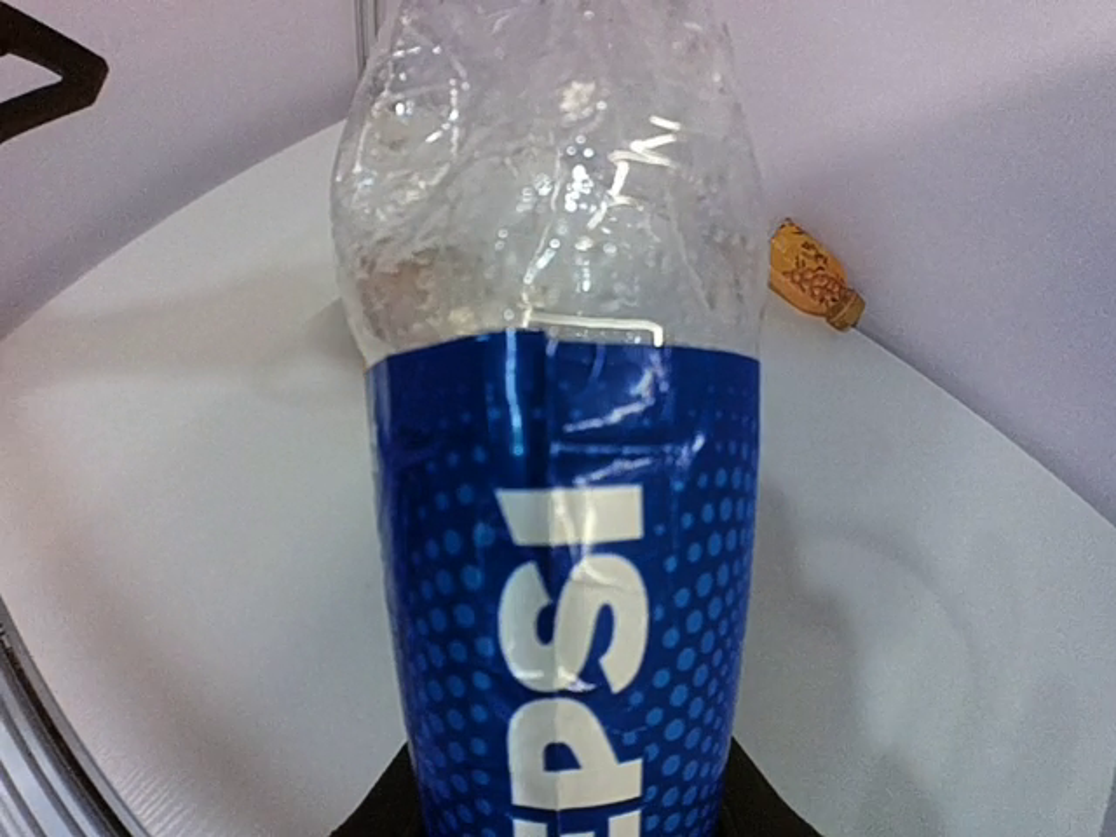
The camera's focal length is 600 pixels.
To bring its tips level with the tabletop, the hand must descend 25.8 centimeters.
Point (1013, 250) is 16.3 centimeters above the tabletop.
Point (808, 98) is 18.6 centimeters above the tabletop.
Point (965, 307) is 8.4 centimeters above the tabletop.
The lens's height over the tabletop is 36.4 centimeters.
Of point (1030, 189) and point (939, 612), point (1030, 189) is higher.
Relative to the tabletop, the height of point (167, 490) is 0.0 centimeters.
